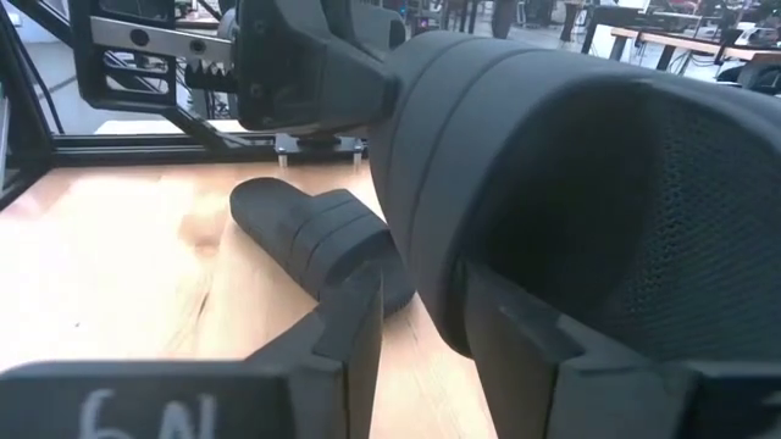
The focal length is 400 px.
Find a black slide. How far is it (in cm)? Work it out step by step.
Location: (321, 233)
Edge pixels: (291, 277), (361, 202)
Size in pixels = sqrt((361 - 291)**2 + (277 - 202)**2) = 103 px
True size ~ 9.1 cm
Depth = focal length * true size / size in pixels = 400 * 9.1 / 103 = 35.3 cm
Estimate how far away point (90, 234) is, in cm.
39.5
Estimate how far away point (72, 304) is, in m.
0.32
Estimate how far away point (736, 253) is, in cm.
8.8
